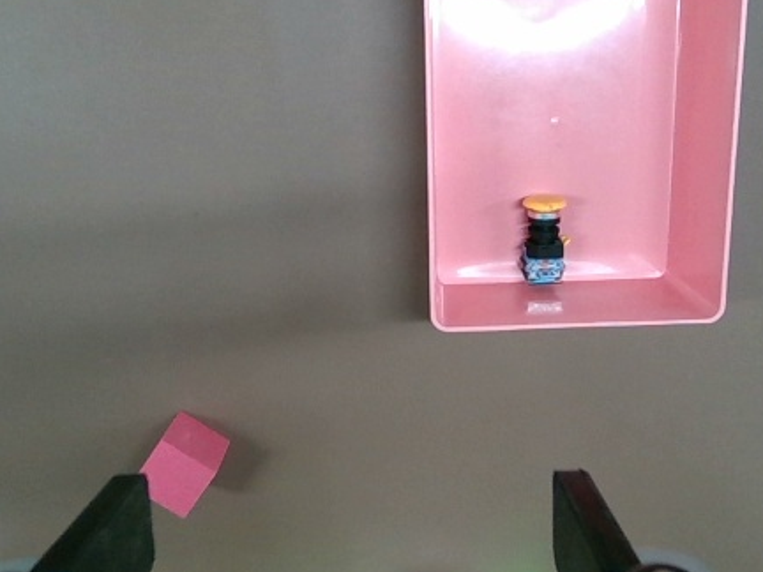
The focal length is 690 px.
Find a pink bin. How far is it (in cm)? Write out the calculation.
Position in the image: (583, 29)
Endpoints: (427, 121), (736, 114)
Span in the image = sqrt((736 - 427)**2 + (121 - 114)**2) = 309 px
Physical span ~ 25.6 cm
Depth = focal length * physical span / span in the image = 690 * 25.6 / 309 = 57.2 cm
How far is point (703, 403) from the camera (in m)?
0.69
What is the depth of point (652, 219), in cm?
64.7
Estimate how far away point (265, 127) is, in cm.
63.0
